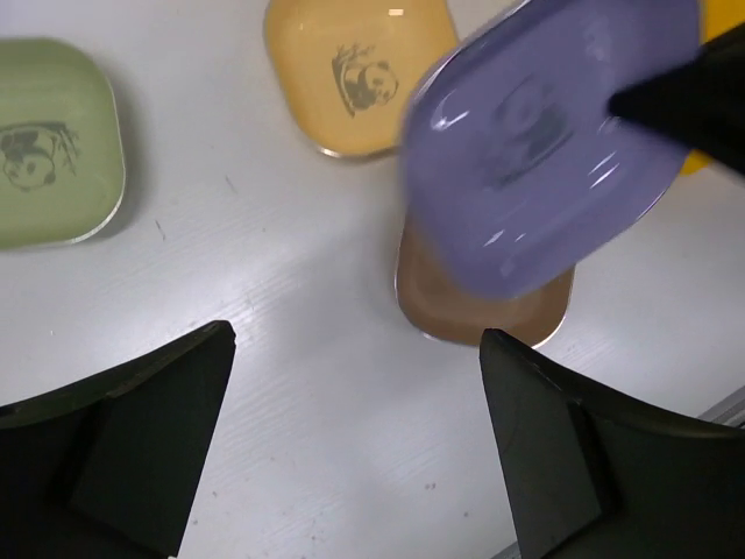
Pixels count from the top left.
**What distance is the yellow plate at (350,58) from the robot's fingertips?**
The yellow plate at (350,58) is located 30.0 centimeters from the end effector's fingertips.

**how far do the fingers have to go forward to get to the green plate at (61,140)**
Looking down the gripper's axis, the fingertips are behind the green plate at (61,140) by 21.5 centimeters.

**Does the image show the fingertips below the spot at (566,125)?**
Yes.

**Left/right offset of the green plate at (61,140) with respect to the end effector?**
The TCP must translate sideways to align with the green plate at (61,140), by 23.0 centimeters to the left.

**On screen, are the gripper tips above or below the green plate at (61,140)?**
In the shot, the gripper tips are below the green plate at (61,140).

